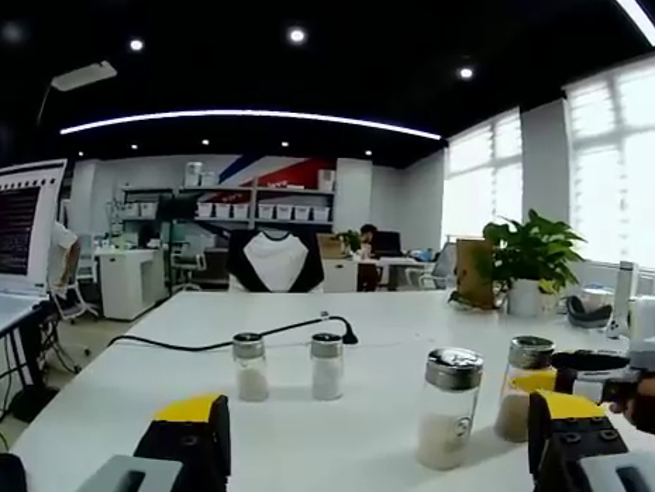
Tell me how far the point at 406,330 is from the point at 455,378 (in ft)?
1.669

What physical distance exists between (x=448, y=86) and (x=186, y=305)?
11.297 feet

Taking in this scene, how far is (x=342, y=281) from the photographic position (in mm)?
2937

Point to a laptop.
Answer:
[9, 236]

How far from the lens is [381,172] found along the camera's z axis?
216.06 inches

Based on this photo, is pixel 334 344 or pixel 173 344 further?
pixel 173 344

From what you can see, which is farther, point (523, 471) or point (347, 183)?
point (347, 183)

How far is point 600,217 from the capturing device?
163.5 centimetres

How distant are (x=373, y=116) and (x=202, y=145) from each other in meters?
3.145

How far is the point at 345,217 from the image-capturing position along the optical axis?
5.230m

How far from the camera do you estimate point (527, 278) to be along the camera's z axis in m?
0.803

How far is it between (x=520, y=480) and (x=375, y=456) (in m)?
0.154

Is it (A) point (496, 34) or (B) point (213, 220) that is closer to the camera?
(A) point (496, 34)

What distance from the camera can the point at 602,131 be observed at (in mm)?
1547

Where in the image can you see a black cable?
(202, 347)

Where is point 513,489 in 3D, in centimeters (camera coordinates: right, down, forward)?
(15.8, 22.3, 15.9)

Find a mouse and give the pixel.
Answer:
(6, 489)

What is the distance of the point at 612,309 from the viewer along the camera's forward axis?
1.814 feet

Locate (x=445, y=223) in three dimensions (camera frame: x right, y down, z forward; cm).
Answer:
(173.6, -35.2, 413.2)

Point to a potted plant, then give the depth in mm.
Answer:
[530, 254], 760 mm

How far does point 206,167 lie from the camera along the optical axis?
5.125 m
